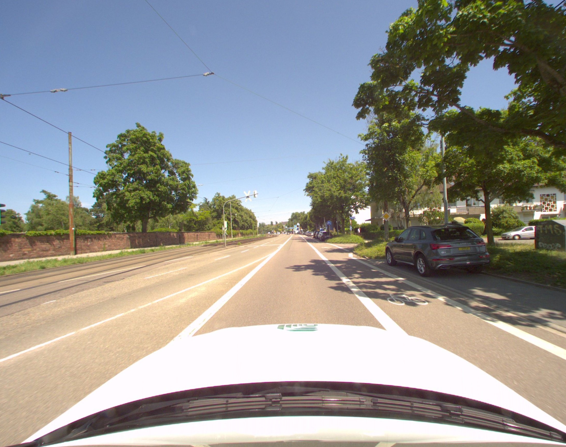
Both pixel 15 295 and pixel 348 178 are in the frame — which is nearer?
pixel 15 295

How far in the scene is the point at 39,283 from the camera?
968 cm

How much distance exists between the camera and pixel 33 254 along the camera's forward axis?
20185mm

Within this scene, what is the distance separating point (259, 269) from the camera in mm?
10377

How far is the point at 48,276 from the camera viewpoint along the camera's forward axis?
11.9m

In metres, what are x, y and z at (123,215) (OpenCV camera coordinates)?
(-21.74, -0.99, 35.33)

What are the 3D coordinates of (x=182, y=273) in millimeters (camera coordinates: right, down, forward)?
(-4058, 2023, 10340)

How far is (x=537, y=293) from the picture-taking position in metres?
5.22

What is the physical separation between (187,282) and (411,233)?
808 centimetres

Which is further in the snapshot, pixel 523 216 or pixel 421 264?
pixel 523 216

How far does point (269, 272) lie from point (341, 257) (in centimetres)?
634

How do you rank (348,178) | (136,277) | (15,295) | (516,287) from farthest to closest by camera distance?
1. (348,178)
2. (136,277)
3. (15,295)
4. (516,287)

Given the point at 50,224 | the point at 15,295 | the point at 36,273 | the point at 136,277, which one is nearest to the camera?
the point at 15,295

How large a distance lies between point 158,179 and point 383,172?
26638 millimetres

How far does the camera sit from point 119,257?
20.4m

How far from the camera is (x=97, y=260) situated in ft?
59.3

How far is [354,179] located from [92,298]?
1183 inches

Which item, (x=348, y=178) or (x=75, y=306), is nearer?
(x=75, y=306)

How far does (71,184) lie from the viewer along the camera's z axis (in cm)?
2299

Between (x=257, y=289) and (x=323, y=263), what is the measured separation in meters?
5.98

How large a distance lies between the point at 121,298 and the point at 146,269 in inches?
248

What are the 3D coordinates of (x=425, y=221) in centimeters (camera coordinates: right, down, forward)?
(2140, -26, 3634)

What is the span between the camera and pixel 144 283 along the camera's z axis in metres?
8.61
